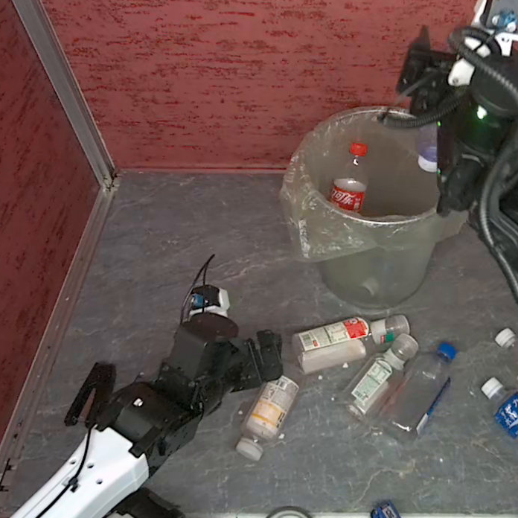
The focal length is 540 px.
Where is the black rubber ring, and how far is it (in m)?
(280, 509), 0.798 m
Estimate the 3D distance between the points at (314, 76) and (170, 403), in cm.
70.2
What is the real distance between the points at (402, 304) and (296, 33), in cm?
54.2
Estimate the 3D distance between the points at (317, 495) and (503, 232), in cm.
57.2
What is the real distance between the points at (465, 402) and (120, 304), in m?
0.655
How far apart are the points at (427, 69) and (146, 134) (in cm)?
85.9
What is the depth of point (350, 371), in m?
0.935
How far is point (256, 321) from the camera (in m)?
1.008
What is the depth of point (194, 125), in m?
1.168
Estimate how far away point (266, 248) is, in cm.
110.5
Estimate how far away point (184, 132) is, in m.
1.190
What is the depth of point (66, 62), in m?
1.050
